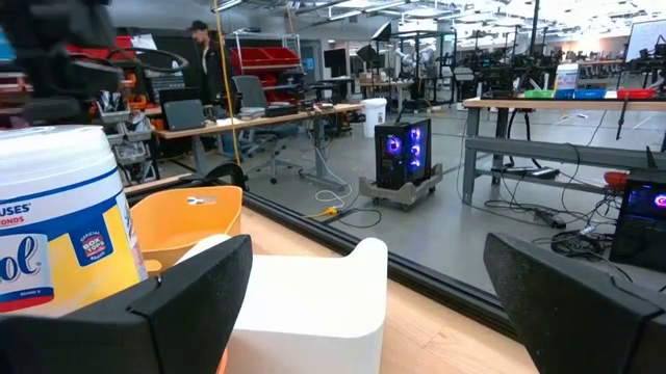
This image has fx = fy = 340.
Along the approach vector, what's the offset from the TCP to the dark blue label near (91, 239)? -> 5.1 cm.
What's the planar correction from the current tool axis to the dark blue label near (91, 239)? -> 13.2 cm left; 2.7 cm down.
